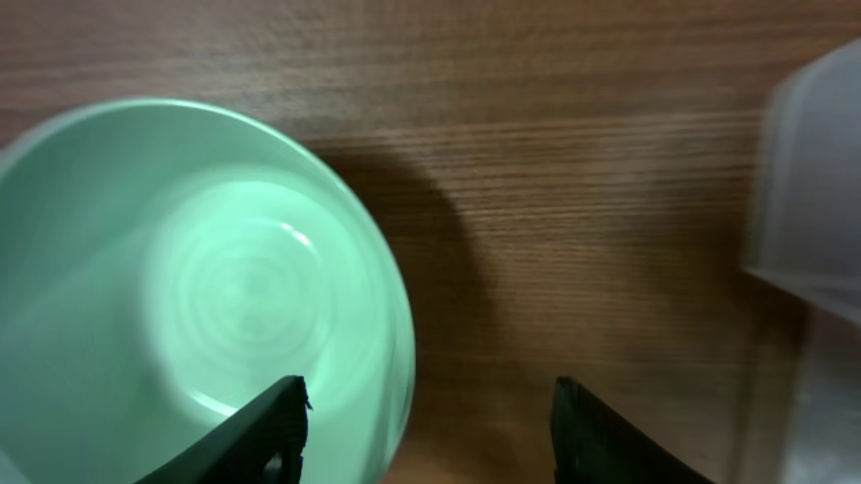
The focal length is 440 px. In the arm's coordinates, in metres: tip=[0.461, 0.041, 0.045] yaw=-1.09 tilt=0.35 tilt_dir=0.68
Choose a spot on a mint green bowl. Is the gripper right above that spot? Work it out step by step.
Mint green bowl: pixel (202, 283)
Spot straight below the gripper: (440, 325)
Offset right in the image ≈ -0.082 m
Offset up in the image ≈ 0.013 m
Image right, in the arm's axes = (cos(yaw), sin(yaw)) = (cos(-1.09), sin(-1.09)) = (0.462, -0.887)
Image up, in the arm's axes = (-sin(yaw), cos(yaw)) = (0.887, 0.462)
Move = offset right · image right + offset up · image up = -0.082 · (0.462, -0.887) + 0.013 · (0.887, 0.462) = (-0.026, 0.079) m
Target = tip + move = (0.461, 0.041) + (-0.026, 0.079) = (0.435, 0.120) m
Length of the move = √((-0.026)² + 0.079²) = 0.083 m
Lined up (within 0.02 m)? 0.083 ≥ 0.02, so no
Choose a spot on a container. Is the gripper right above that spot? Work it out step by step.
Container: pixel (806, 175)
Spot straight below the gripper: (440, 325)
Offset right in the image ≈ 0.113 m
Offset up in the image ≈ 0.052 m
Image right, in the arm's axes = (cos(yaw), sin(yaw)) = (cos(-1.09), sin(-1.09)) = (0.462, -0.887)
Image up, in the arm's axes = (-sin(yaw), cos(yaw)) = (0.887, 0.462)
Move = offset right · image right + offset up · image up = 0.113 · (0.462, -0.887) + 0.052 · (0.887, 0.462) = (0.098, -0.076) m
Target = tip + move = (0.461, 0.041) + (0.098, -0.076) = (0.559, -0.035) m
Length of the move = √(0.098² + (-0.076)²) = 0.124 m
Lined up (within 0.02 m)? 0.124 ≥ 0.02, so no
